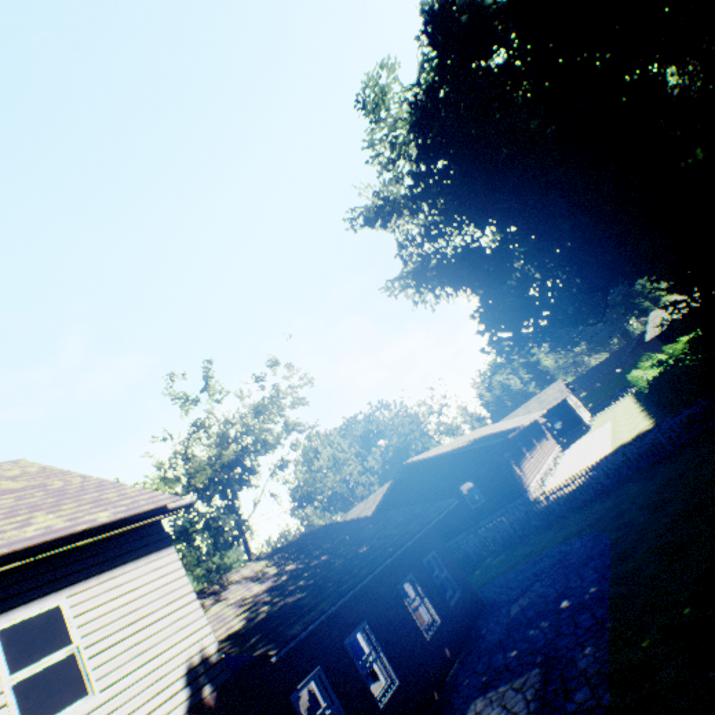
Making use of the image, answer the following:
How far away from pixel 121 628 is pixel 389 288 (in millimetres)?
29501

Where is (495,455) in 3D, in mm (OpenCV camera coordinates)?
(8657, 6156, 27426)

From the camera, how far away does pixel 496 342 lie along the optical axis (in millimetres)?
30242

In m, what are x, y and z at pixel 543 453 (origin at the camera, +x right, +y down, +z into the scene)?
(15.69, 8.16, 36.86)

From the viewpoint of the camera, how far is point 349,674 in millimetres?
9726

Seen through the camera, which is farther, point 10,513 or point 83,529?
point 10,513

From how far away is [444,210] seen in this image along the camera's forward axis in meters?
30.1

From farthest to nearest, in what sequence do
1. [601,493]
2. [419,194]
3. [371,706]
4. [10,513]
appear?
[419,194]
[601,493]
[371,706]
[10,513]

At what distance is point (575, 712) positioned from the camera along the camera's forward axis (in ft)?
23.7

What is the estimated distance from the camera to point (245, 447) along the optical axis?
3167 cm

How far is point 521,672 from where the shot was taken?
9.55 metres

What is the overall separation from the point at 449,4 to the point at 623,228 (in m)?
14.8

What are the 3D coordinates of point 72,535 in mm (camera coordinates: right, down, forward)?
(-4729, 2961, 7266)

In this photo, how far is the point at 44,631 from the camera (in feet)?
35.8

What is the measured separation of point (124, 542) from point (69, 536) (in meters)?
1.19

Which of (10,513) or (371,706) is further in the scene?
(371,706)

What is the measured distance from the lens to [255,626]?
9004 millimetres

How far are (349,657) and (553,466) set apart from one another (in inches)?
1245

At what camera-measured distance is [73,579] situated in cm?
725

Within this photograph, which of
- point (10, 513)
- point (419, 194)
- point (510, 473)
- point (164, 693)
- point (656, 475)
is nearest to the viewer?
point (164, 693)

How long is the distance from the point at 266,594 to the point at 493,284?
23.7 metres

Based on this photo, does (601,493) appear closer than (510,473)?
Yes

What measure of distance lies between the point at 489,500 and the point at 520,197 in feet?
61.0
